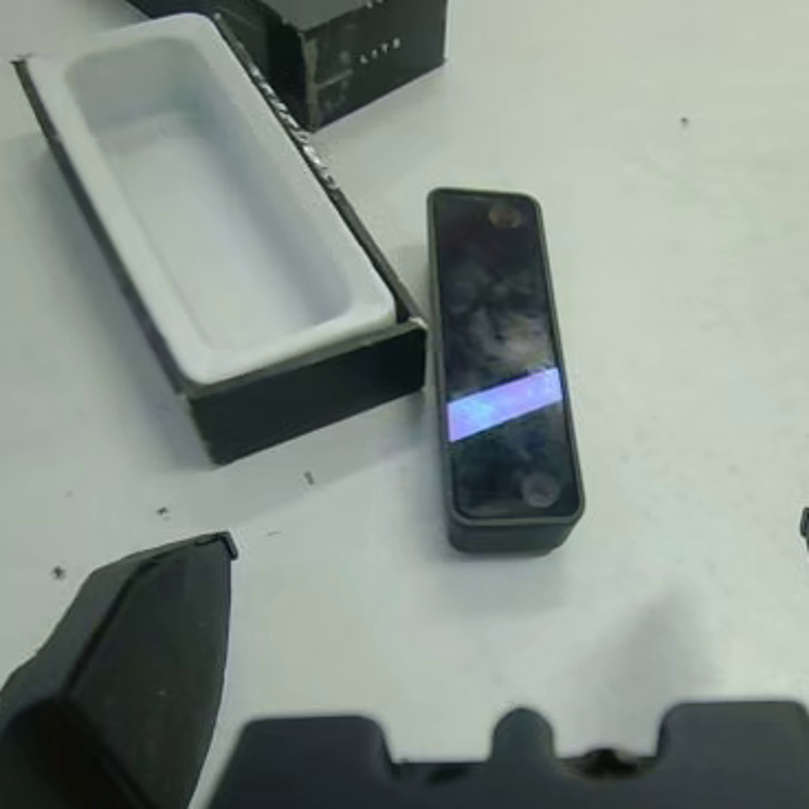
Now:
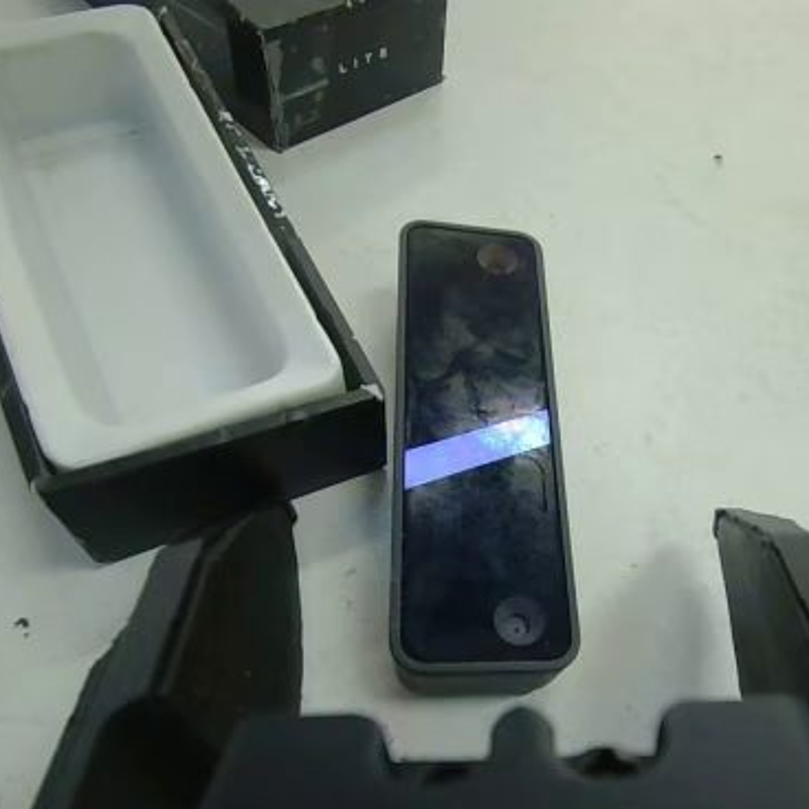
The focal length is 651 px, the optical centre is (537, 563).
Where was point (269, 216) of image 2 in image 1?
[325, 186]
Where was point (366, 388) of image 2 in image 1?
[413, 320]
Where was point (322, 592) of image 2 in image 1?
[384, 483]
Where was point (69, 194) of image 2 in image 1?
[151, 174]
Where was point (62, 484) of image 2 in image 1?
[203, 394]
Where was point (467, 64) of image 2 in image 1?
[463, 47]
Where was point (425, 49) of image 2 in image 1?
[430, 38]
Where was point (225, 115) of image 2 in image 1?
[277, 102]
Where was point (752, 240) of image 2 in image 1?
[717, 194]
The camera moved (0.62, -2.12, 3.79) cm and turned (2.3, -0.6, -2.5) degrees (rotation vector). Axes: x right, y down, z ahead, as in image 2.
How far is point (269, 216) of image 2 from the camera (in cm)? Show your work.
In image 1: (325, 186)
Lens distortion: small
Corrected for the turn = (325, 186) rotated by (-2.3, 0.6, 2.5) degrees = (353, 213)
Parallax in x = 353 - 269 = 84 px
Pixels from centre = 353 - 537 = -184 px
Depth = (focal length · move right - pixels from centre · move ahead) / parallax = (651 · 0.62 - (-184) · 3.79) / 84 = (403.62 - (-697.36)) / 84 = 1100.98 / 84 = 13.1 cm
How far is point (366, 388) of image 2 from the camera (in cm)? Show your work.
In image 1: (413, 320)
Lens distortion: small
Corrected for the turn = (413, 320) rotated by (-2.3, 0.6, 2.5) degrees = (432, 345)
Parallax in x = 432 - 366 = 66 px
Pixels from centre = 432 - 537 = -105 px
Depth = (focal length · move right - pixels from centre · move ahead) / parallax = (651 · 0.62 - (-105) · 3.79) / 66 = (403.62 - (-397.95)) / 66 = 801.57 / 66 = 12.1 cm
